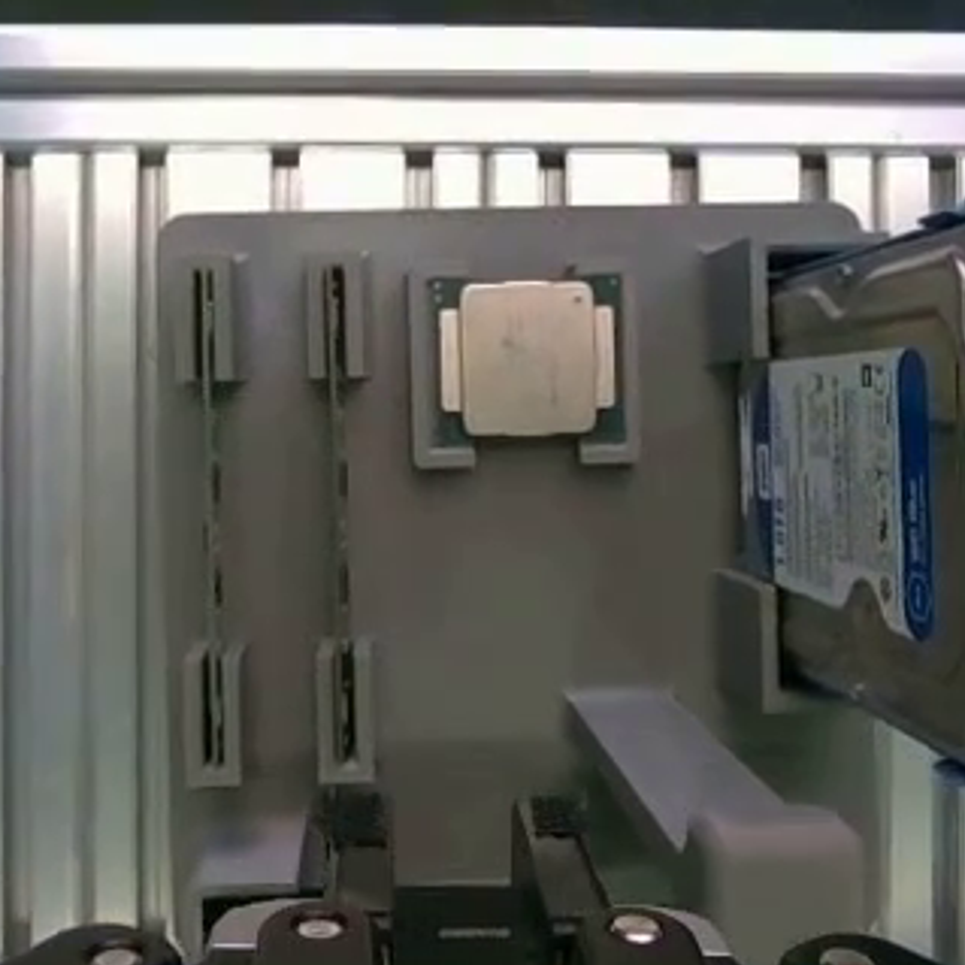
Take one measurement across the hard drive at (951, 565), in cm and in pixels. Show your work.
True span ≈ 10.2 cm
Edges: (951, 225), (951, 757)
Apparent span = 757 - 225 = 532 px
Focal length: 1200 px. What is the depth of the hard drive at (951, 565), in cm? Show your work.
Depth = focal length × true span / apparent span = 1200 × 10.2 / 532 = 23.0 cm
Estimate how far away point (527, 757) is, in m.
0.346
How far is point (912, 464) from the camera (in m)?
0.238
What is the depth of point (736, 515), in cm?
34.9
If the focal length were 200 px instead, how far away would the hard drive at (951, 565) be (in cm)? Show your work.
Depth = focal length × true span / apparent span = 200 × 10.2 / 532 = 3.8 cm
